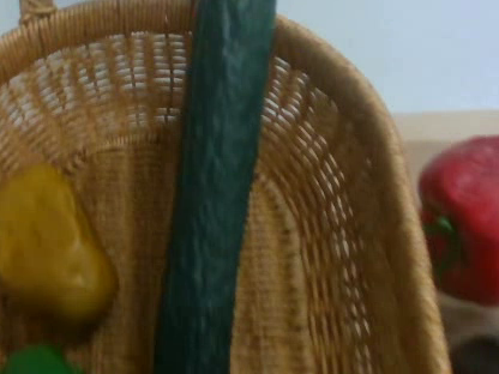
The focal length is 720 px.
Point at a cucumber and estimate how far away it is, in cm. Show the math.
Pixel: (238, 10)
Opposite edges: (172, 228), (242, 237)
Span in the image = sqrt((242 - 172)**2 + (237 - 228)**2) = 71 px
Actual span ~ 3.4 cm
Depth = focal length * actual span / span in the image = 720 * 3.4 / 71 = 34.5 cm
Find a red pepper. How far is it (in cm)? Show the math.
Pixel: (480, 185)
Opposite edges: (478, 138), (478, 302)
Span in the image = 302 - 138 = 164 px
Actual span ~ 8.2 cm
Depth = focal length * actual span / span in the image = 720 * 8.2 / 164 = 36.0 cm
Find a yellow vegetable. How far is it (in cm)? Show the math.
Pixel: (50, 259)
Opposite edges: (8, 180), (84, 324)
Span in the image = sqrt((84 - 8)**2 + (324 - 180)**2) = 163 px
Actual span ~ 8.9 cm
Depth = focal length * actual span / span in the image = 720 * 8.9 / 163 = 39.3 cm
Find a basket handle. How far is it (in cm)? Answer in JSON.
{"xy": [37, 4], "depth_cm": 40.4}
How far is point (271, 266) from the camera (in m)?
0.40
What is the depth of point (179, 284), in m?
0.34
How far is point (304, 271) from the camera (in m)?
0.39
